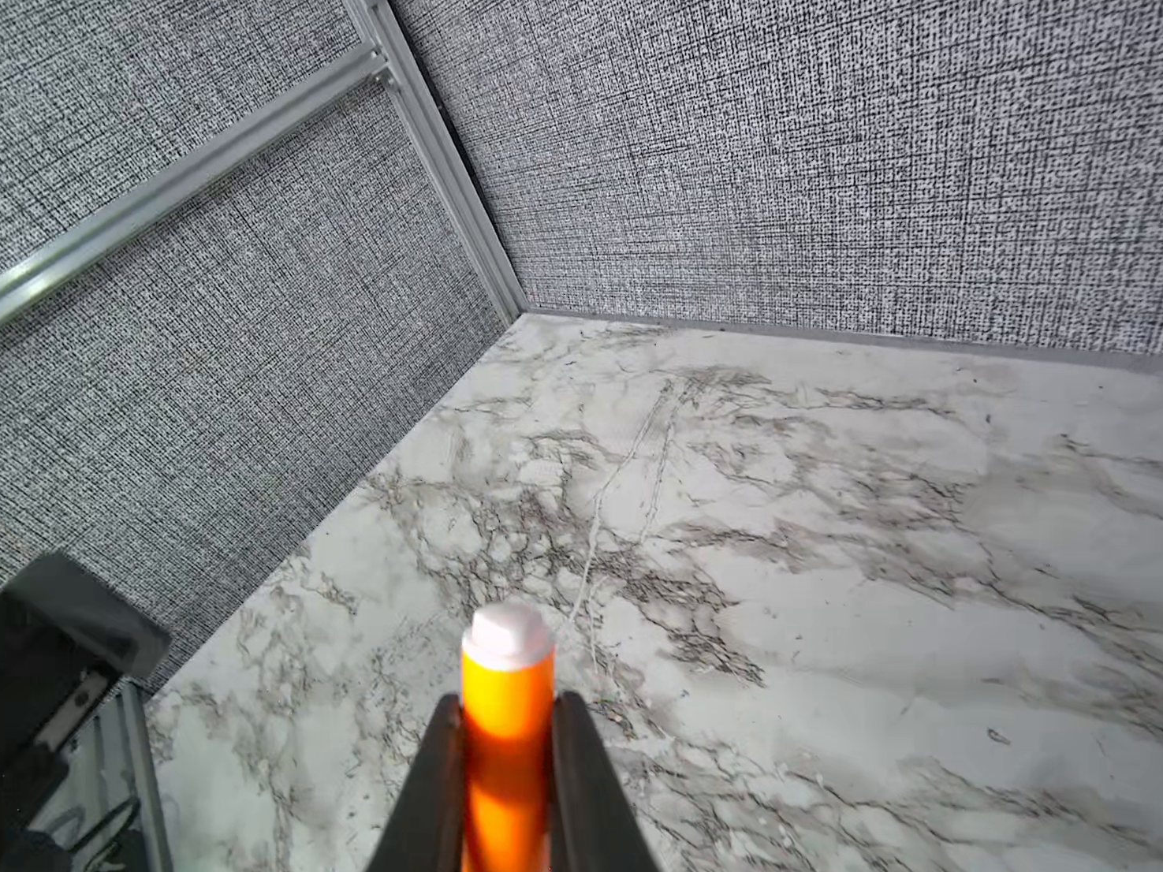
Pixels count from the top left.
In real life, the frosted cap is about 1.4 cm long.
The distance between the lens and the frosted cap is 8.3 cm.
